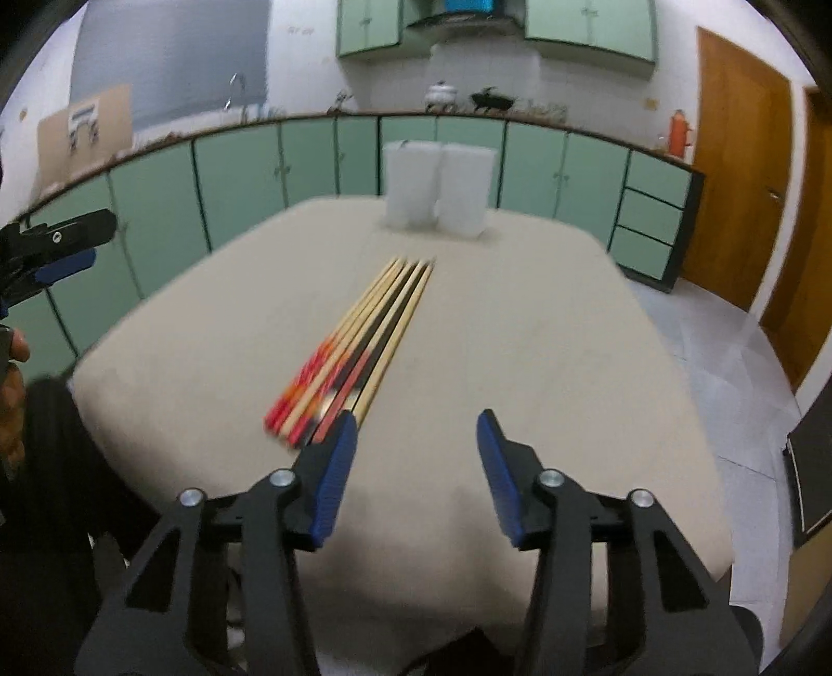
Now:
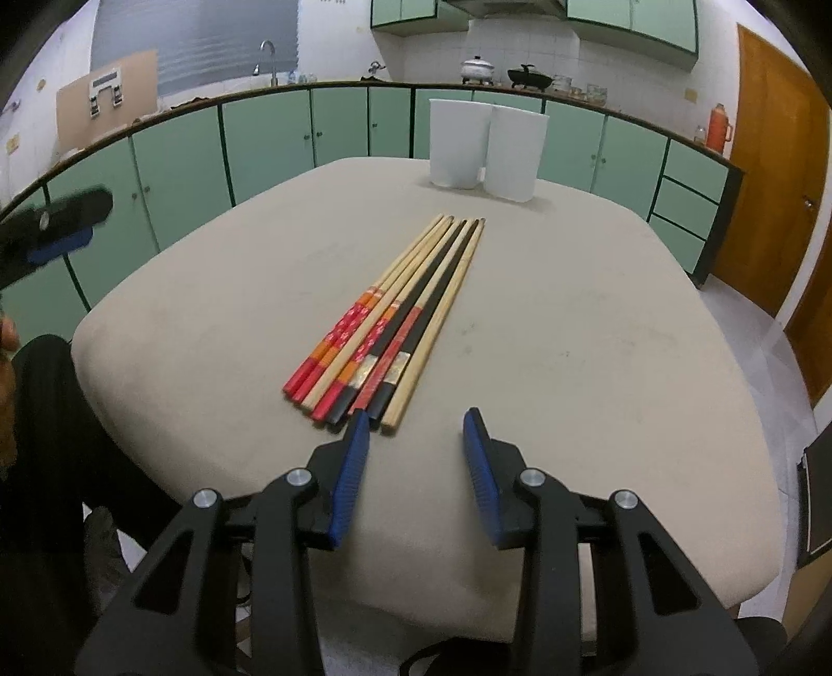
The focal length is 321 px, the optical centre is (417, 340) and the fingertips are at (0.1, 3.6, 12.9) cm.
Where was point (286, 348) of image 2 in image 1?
[262, 387]
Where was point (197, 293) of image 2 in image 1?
[183, 343]
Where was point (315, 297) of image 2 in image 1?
[285, 343]
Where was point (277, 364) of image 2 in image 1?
[255, 401]
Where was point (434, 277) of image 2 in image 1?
[383, 323]
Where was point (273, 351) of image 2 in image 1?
[252, 391]
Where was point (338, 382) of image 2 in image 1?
[307, 413]
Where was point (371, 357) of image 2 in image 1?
[332, 391]
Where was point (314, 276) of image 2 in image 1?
[283, 324]
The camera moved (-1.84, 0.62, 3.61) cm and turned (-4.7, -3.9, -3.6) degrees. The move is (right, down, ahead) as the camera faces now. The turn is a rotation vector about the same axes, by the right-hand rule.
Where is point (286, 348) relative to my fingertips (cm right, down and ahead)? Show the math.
In image 1: (262, 387)
Lens distortion: small
Without the rotation = (262, 387) rotated by (4.7, 3.9, 3.6) degrees = (287, 351)
Parallax in y = 351 - 348 = 3 px, too small to triangulate
Depth ≈ 16.4 cm
Right of the camera ≈ -7.2 cm
Down from the camera ≈ 0.4 cm
Offset = (right, down, depth) - fingertips = (-7.2, 0.4, 16.4) - (0.1, 3.6, 12.9) = (-7.3, -3.2, 3.5) cm
Between the fingers? no
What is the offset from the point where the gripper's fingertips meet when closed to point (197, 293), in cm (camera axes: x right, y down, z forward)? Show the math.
In image 1: (183, 343)
Lens distortion: too large to triangulate
Depth ≈ 20.3 cm
Right of the camera ≈ -17.0 cm
Down from the camera ≈ -3.6 cm
Offset = (right, down, depth) - fingertips = (-17.0, -3.6, 20.3) - (0.1, 3.6, 12.9) = (-17.1, -7.2, 7.4) cm
Between the fingers? no
